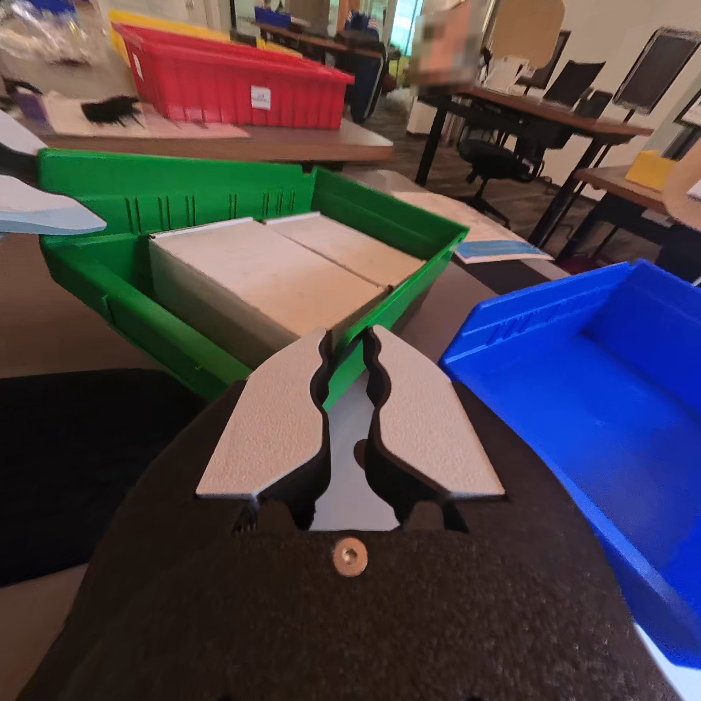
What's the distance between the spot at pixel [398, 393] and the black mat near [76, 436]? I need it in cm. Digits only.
21.4
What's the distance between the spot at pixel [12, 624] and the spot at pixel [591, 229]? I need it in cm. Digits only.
219.3
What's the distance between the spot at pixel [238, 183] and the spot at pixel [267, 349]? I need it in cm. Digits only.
19.0
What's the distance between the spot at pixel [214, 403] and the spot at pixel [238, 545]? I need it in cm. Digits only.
4.5
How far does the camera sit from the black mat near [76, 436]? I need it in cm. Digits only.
18.5
